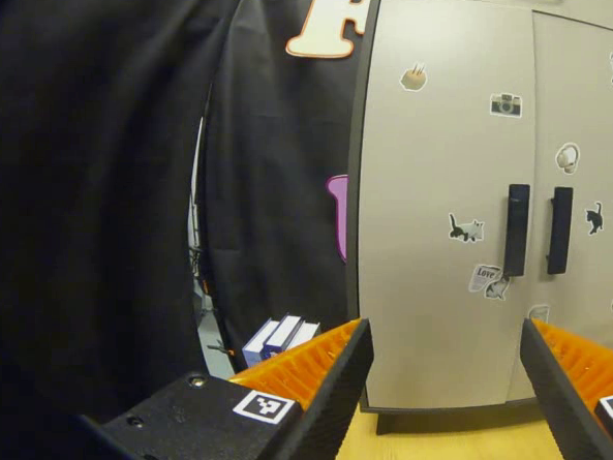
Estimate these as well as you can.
[INFO] can see the pale cabinet: Yes
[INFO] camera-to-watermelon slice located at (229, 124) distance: Watermelon slice not found
